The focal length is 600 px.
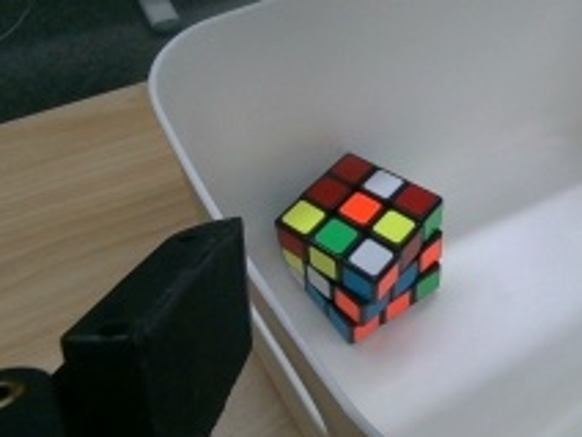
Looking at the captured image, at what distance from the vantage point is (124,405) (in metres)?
0.071

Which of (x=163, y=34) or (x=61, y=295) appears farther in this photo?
(x=163, y=34)

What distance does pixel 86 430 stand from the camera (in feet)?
0.238

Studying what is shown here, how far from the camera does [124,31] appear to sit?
1.581 metres

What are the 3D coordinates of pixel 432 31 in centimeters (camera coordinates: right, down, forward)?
(6.6, -8.7, 27.2)

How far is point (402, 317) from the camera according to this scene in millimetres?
299

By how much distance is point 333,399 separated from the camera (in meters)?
0.132

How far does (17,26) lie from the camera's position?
63.55 inches

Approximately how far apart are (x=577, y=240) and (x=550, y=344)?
2.81 inches

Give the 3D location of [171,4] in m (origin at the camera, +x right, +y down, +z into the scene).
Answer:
(-0.308, -0.570, 1.673)

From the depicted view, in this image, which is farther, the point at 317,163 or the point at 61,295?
the point at 61,295

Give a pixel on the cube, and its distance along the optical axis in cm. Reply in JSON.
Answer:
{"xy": [363, 245], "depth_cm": 25.7}

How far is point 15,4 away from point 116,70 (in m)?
0.406

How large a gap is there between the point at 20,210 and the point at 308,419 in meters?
0.240

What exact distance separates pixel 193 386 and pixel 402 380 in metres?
0.217

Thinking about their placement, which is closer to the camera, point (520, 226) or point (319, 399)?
point (319, 399)

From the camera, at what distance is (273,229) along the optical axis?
0.302 m

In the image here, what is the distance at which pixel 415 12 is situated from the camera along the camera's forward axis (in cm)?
26.1
